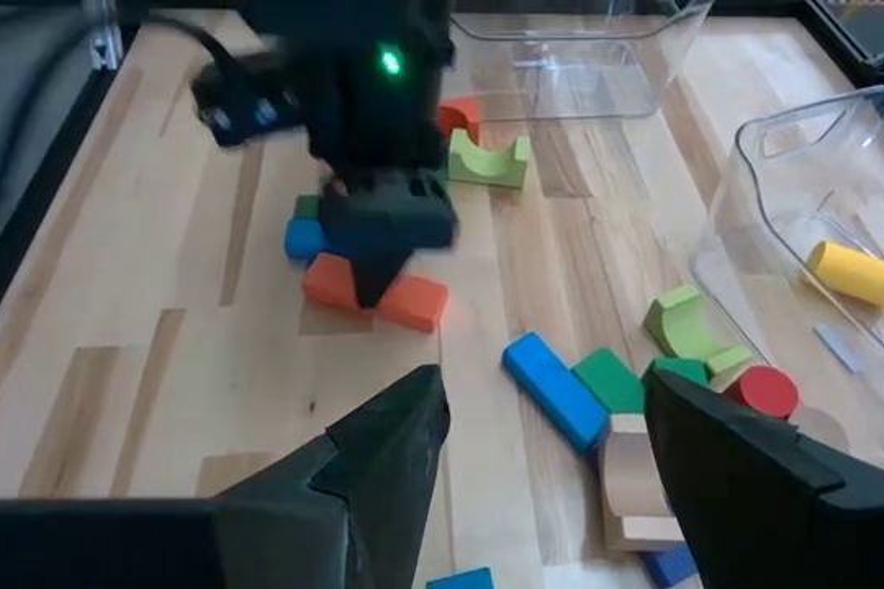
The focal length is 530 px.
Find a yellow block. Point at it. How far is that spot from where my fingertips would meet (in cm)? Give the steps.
Where the fingertips would meet: at (550, 387), depth: about 10.9 cm
Yellow block: at (858, 275), depth: about 36.3 cm
Forward = object depth - fingertip depth = 36.3 - 10.9 = 25.4 cm
Right of the fingertips: about 23.9 cm
Down from the fingertips: about -3.4 cm
Straight-line distance = sqrt(forward^2 + right^2 + down^2) = sqrt(25.4^2 + 23.9^2 + (-3.4)^2) = 35.0 cm
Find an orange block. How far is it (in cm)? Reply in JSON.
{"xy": [459, 112], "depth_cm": 43.1}
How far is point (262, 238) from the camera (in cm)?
37.7
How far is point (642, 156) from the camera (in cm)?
46.3
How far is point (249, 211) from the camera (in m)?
0.39
